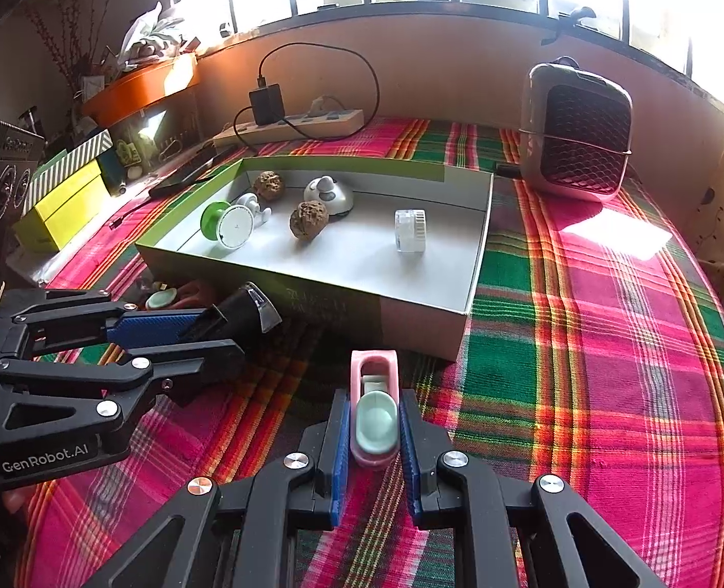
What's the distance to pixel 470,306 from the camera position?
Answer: 12.4 cm
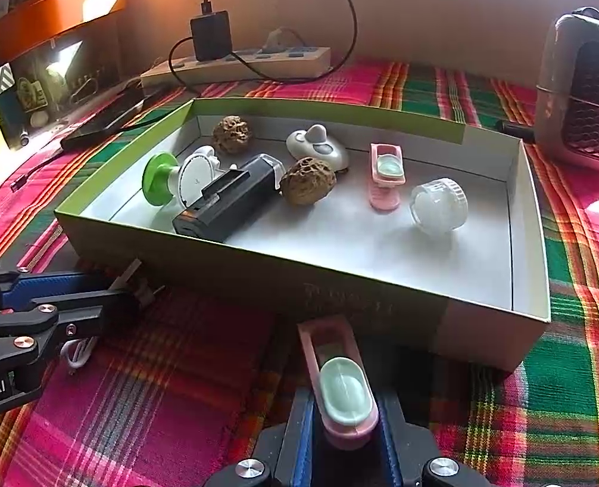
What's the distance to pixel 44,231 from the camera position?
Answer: 23.0 cm
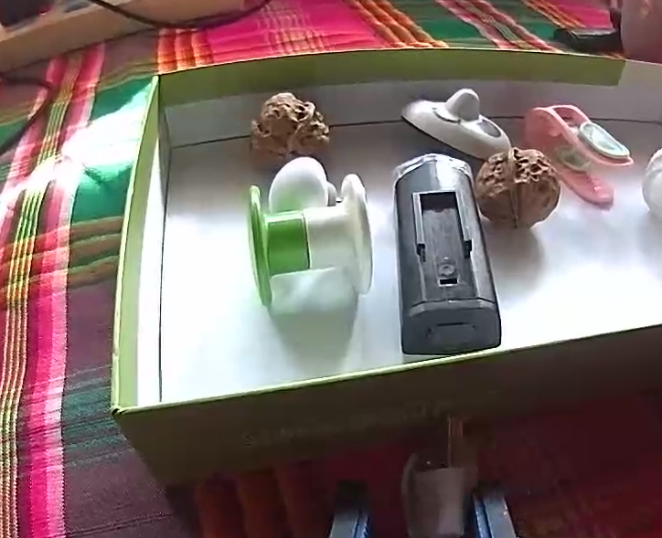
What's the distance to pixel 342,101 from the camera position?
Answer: 22.2 cm
